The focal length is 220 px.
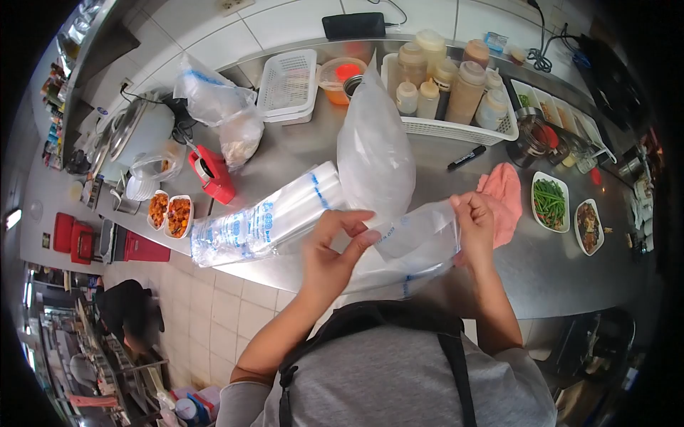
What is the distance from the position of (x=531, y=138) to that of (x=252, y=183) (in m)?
0.82

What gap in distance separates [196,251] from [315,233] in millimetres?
466

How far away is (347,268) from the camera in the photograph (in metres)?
0.24

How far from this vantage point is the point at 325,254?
240 millimetres

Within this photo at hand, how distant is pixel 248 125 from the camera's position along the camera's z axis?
0.47 m

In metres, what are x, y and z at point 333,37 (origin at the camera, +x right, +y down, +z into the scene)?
(-0.005, -0.528, 0.462)

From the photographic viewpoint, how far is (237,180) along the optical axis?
64.3 cm

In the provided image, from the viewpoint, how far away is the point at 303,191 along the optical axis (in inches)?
20.55

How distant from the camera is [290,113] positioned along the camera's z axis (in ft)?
1.65

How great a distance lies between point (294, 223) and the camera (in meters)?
0.50

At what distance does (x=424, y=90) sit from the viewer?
37.8 centimetres

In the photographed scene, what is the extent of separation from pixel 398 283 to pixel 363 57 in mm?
641

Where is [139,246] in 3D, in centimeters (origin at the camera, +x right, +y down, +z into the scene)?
(-172.2, 21.6, 134.3)

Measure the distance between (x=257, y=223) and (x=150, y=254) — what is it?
1825 mm

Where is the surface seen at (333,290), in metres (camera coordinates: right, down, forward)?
(-0.002, 0.080, 0.247)

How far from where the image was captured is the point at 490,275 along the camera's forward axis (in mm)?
272

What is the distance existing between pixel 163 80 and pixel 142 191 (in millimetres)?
549
